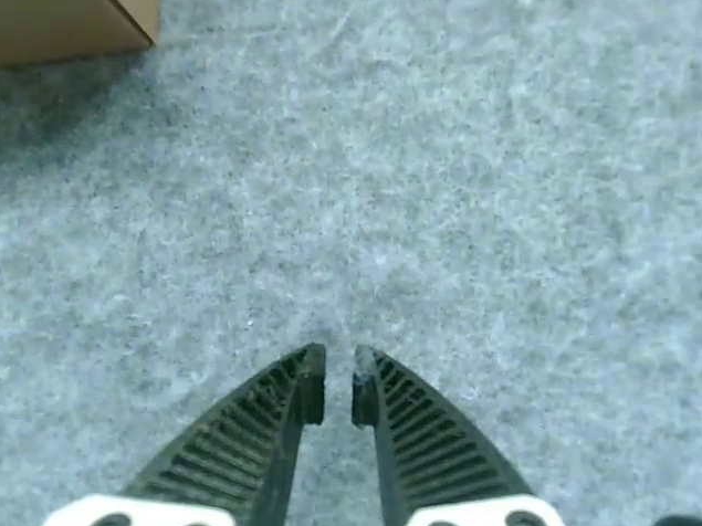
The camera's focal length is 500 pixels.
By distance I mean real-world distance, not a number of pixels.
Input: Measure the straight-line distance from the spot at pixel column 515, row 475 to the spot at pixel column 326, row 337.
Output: 69 mm
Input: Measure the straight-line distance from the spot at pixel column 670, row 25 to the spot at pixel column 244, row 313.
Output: 146 mm
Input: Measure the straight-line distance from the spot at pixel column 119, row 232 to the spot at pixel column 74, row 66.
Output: 60 mm
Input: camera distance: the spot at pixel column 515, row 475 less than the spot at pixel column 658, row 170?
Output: Yes
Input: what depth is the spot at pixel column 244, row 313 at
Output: 145 mm
